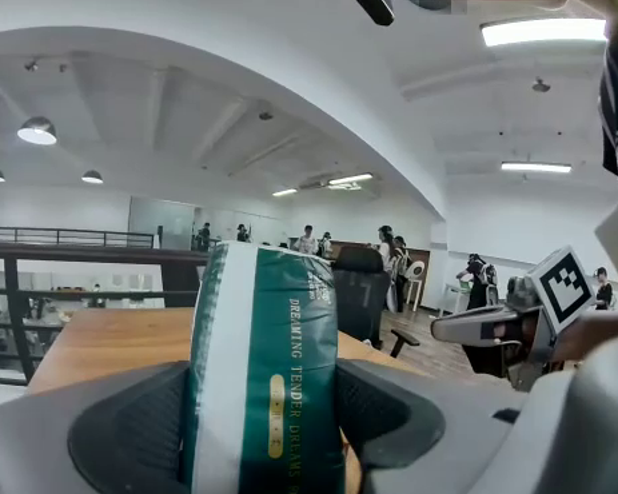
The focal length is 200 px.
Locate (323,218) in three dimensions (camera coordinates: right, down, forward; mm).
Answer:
(473, -909, 6487)

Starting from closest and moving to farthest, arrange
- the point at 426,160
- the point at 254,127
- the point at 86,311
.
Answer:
the point at 86,311 → the point at 426,160 → the point at 254,127

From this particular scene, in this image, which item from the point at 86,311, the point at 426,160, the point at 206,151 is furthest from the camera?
the point at 206,151

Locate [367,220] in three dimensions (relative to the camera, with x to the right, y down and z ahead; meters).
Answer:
(1.662, -0.738, 5.792)

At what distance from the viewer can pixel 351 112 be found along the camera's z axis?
5.616ft

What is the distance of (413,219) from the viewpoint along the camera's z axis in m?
5.14

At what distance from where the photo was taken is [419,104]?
283.4 centimetres

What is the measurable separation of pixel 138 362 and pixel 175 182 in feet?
21.57

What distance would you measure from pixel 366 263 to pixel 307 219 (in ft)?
17.89

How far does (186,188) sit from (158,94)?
11.227 ft

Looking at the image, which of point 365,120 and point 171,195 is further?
point 171,195

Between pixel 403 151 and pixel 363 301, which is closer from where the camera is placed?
pixel 363 301

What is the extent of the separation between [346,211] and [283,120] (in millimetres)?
3288

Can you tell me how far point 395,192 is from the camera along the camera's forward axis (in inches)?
215.07

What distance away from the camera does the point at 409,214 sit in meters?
5.21

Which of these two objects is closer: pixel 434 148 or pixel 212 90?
pixel 212 90

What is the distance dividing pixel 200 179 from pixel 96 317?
6.54 meters

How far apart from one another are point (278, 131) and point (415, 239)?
4.09 meters

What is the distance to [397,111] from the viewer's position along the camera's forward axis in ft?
8.02

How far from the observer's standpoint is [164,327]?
1.724 ft

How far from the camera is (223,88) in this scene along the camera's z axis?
9.246 ft

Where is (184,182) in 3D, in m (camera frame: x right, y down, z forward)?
(-3.804, -2.156, 5.471)

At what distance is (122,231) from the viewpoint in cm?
429.0
